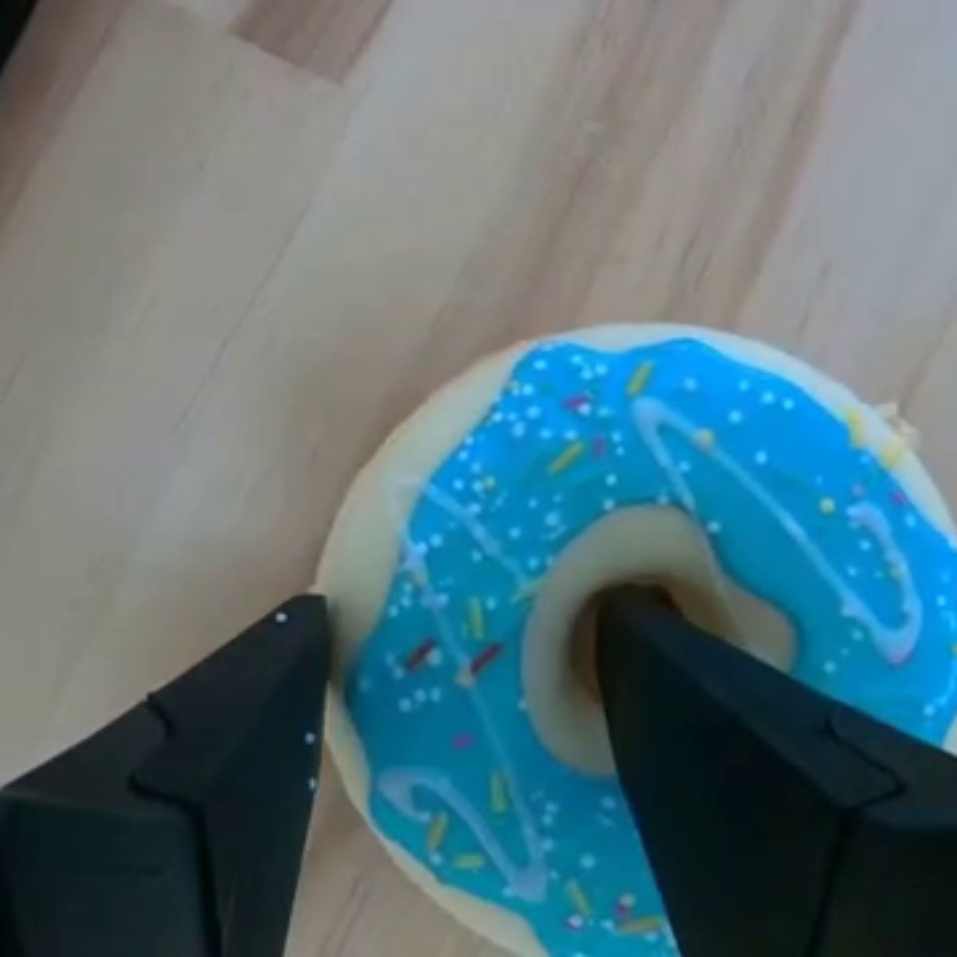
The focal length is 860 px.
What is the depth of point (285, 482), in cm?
12.5
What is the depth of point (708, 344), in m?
0.100
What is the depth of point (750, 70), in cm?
12.4
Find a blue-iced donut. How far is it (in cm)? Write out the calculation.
Location: (772, 543)
Endpoints: (362, 814), (897, 424)
Size in pixels = sqrt((897 - 362)**2 + (814 - 424)**2) = 662 px
Actual size ~ 7.6 cm
Distance = focal length * actual size / size in pixels = 860 * 7.6 / 662 = 9.9 cm
